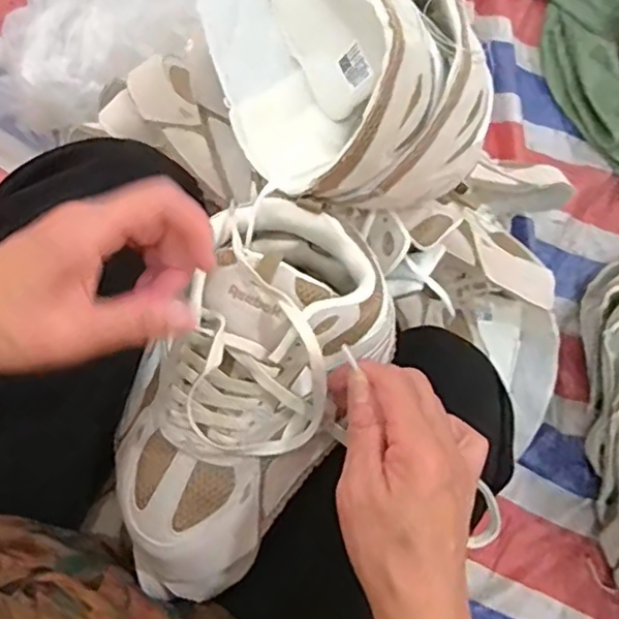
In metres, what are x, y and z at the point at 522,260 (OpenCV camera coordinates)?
(0.194, -0.047, 0.592)

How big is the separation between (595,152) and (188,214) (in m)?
0.798

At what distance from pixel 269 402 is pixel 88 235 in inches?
6.30

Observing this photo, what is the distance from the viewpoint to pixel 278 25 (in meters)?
0.412

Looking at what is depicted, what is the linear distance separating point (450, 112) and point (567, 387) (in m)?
0.622

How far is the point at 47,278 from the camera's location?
10.41 inches

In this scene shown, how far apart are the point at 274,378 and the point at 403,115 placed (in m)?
0.165

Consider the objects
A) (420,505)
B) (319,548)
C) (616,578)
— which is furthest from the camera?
(616,578)

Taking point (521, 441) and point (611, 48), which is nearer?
point (521, 441)

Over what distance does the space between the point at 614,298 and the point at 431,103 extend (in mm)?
541

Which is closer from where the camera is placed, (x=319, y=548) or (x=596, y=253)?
(x=319, y=548)

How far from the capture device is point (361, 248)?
0.392 metres

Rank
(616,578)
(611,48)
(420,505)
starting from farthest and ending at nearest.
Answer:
(611,48), (616,578), (420,505)

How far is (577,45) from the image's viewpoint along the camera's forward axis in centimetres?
90.1

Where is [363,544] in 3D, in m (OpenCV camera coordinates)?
(0.024, 0.110, 0.313)

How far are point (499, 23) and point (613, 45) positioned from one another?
0.159 m

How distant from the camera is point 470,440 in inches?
15.28

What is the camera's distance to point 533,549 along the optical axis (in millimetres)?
826

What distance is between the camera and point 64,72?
2.264 ft

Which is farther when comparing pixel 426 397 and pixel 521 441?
pixel 521 441

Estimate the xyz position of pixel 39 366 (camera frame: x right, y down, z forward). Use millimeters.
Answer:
(-118, 24, 268)

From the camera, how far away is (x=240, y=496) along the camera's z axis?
1.291 feet

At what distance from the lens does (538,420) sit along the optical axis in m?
0.790
